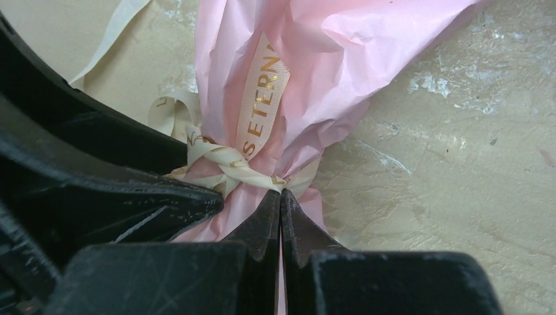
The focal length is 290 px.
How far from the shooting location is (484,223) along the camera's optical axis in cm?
21.2

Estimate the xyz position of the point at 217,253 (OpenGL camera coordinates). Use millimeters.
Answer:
(-8, -11, -34)

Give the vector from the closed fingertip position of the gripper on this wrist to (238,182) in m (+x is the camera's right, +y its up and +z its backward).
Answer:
(-0.023, 0.015, -0.007)

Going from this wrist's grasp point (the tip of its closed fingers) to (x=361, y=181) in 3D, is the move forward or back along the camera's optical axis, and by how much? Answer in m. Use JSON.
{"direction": "forward", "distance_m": 0.082}

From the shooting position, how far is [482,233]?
213 millimetres

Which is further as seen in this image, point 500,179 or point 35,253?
point 500,179

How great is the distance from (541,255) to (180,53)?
1.089 feet

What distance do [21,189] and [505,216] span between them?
278mm

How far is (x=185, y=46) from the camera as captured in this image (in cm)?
25.6

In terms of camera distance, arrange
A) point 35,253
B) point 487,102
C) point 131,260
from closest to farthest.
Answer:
1. point 131,260
2. point 35,253
3. point 487,102

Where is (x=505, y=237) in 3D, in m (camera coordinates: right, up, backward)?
(0.166, -0.057, -0.210)

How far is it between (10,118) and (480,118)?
258 mm

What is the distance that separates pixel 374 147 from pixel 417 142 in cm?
3.2

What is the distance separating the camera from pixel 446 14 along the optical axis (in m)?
0.13

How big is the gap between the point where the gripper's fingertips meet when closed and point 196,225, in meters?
0.05

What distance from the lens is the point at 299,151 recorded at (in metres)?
0.15

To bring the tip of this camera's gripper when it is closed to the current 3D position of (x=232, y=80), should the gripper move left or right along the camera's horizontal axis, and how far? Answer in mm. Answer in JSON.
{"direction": "left", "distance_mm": 24}

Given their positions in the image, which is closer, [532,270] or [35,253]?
[35,253]

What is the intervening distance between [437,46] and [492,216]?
13.3 centimetres

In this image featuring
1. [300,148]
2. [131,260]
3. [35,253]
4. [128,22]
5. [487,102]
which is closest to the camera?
[131,260]

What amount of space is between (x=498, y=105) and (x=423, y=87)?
0.05m

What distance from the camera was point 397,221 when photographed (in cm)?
22.6

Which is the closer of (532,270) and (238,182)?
(238,182)

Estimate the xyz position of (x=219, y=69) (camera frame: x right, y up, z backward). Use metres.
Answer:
(-0.033, 0.047, -0.145)

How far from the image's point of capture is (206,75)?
149mm

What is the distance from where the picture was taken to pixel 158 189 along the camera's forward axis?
0.419 feet

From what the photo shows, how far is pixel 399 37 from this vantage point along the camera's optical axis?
0.434 ft
